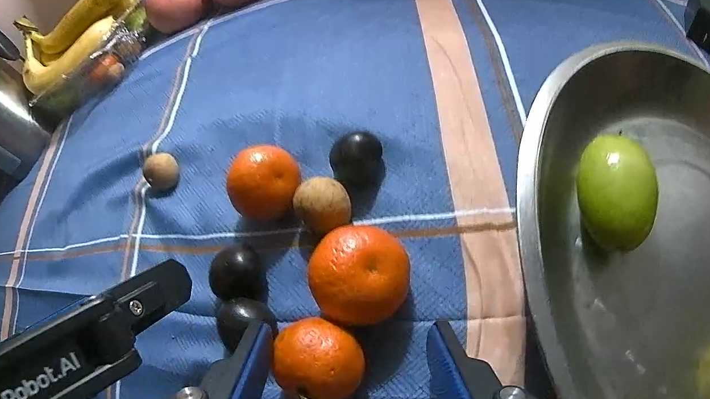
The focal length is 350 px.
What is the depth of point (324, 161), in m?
0.178
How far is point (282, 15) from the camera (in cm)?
24.2
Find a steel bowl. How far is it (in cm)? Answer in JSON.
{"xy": [630, 301], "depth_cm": 11.7}
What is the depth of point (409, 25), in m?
0.197
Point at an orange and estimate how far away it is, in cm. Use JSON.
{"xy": [358, 270], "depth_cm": 12.3}
